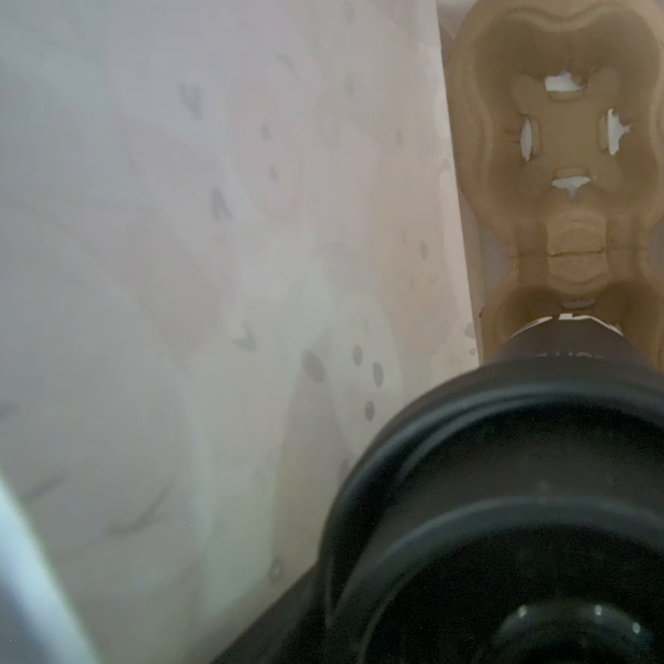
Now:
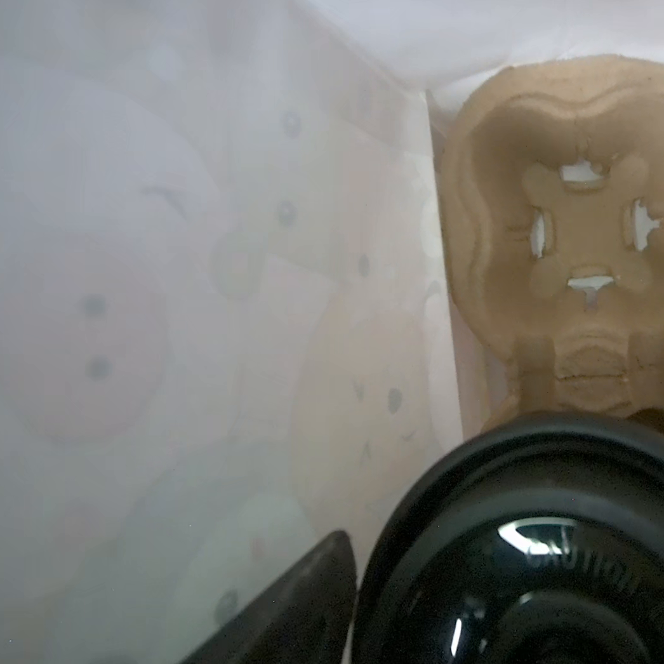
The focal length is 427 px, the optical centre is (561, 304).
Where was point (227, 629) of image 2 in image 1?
on the gripper
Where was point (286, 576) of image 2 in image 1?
on the gripper
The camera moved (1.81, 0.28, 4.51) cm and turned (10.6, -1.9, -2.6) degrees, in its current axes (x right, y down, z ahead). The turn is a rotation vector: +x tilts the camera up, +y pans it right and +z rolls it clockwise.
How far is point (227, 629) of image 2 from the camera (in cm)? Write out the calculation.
Same point in image 1: it moves with the camera, so can't triangulate
Depth by eye ≈ 6.5 cm
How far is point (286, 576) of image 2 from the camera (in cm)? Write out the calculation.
Same point in image 1: it moves with the camera, so can't triangulate
Depth by eye ≈ 7.6 cm
